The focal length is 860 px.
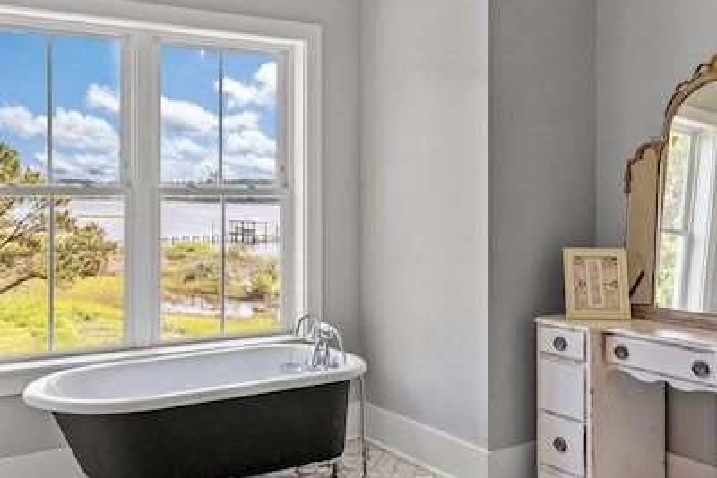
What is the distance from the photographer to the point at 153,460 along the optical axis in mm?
3249

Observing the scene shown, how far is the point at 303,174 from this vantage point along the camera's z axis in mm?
4443

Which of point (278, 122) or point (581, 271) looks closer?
point (581, 271)

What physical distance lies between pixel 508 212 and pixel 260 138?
1406 millimetres

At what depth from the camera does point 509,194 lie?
3.80m

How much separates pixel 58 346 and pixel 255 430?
1102 mm

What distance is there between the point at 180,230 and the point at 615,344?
6.92 feet

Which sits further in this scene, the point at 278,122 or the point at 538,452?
the point at 278,122

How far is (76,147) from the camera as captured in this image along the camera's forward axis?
3.93 metres

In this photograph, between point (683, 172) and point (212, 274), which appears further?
point (212, 274)

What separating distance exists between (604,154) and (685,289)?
772 mm

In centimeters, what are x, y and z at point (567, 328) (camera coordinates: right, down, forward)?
(87, 37, 359)

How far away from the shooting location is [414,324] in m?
4.27

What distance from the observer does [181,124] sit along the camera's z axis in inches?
166

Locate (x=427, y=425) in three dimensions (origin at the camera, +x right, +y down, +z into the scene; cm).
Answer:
(33, 90, 420)

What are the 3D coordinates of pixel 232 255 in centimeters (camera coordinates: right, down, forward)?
(-65, 8, 441)

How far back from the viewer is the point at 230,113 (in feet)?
14.3

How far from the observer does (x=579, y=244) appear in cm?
403

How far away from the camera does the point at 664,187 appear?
3.69 meters

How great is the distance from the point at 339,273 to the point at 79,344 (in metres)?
1.35

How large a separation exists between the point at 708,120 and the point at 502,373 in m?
1.39
